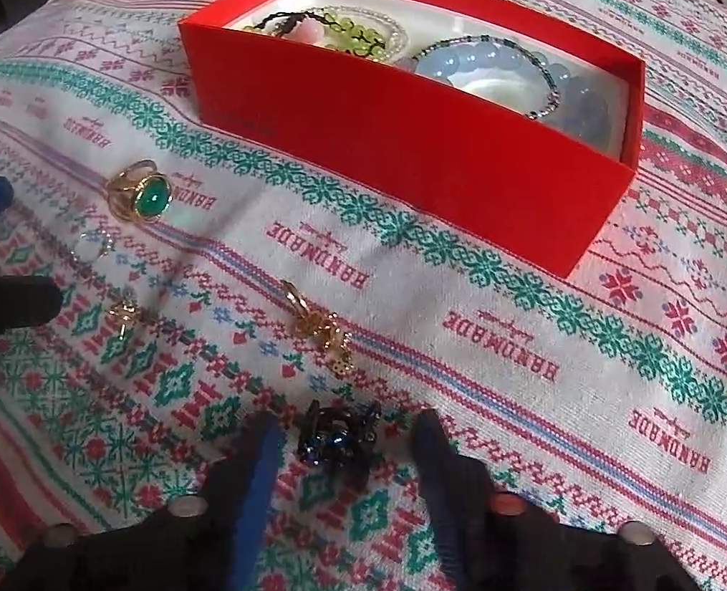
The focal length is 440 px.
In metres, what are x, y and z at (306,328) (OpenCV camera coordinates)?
(-0.018, 0.010, 0.139)

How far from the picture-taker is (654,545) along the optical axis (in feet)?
0.200

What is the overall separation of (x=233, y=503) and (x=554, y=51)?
19.9 centimetres

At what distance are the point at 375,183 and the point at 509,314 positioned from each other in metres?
0.069

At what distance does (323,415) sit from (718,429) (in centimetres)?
13.8

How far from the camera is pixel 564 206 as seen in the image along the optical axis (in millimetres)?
124

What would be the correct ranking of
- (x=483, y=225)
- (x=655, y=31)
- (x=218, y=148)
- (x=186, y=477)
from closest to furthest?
(x=186, y=477), (x=483, y=225), (x=218, y=148), (x=655, y=31)

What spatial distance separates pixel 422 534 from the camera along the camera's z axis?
0.103m

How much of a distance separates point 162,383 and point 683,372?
176 mm

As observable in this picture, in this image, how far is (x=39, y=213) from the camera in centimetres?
15.8

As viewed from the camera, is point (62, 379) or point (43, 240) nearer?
point (62, 379)

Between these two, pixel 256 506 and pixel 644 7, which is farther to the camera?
pixel 644 7

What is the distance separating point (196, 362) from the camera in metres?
0.127

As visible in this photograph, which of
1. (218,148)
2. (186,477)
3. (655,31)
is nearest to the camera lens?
(186,477)

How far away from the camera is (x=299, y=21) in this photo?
0.166m

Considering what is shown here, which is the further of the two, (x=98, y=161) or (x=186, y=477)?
(x=98, y=161)

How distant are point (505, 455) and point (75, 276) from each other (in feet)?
0.537

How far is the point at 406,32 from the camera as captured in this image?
16.9cm

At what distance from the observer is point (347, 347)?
13.6cm

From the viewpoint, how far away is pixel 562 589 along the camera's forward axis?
53 millimetres

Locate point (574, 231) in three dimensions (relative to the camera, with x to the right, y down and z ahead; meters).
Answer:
(0.068, -0.021, 0.129)

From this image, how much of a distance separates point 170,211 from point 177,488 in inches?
4.32

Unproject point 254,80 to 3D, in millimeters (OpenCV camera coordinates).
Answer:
(-41, -82, 150)
